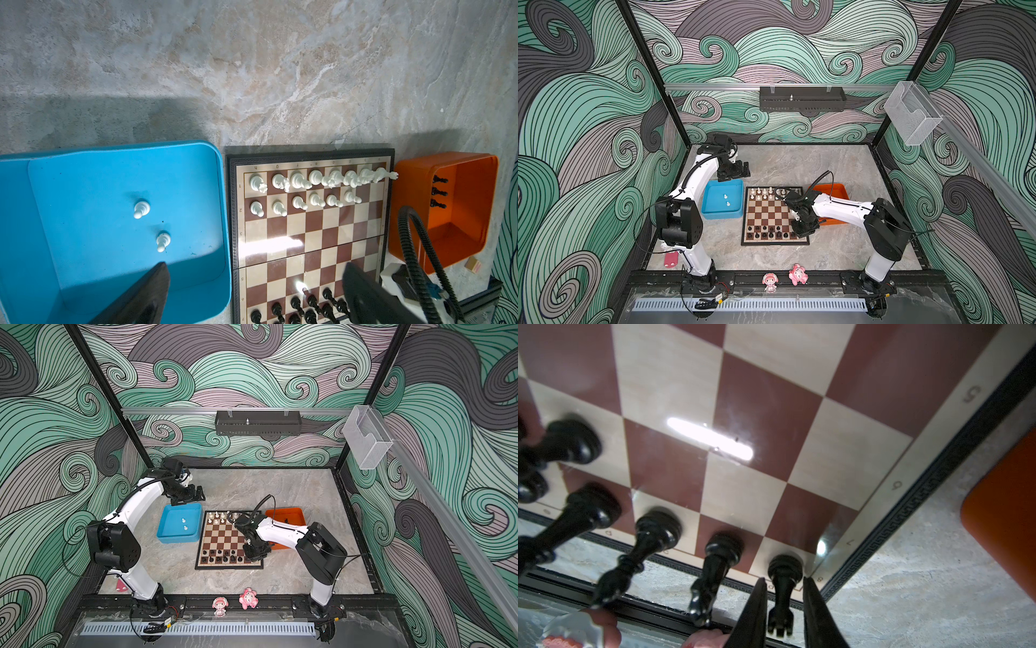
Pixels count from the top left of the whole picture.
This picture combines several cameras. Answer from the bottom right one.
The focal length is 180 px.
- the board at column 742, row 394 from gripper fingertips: 9 centimetres
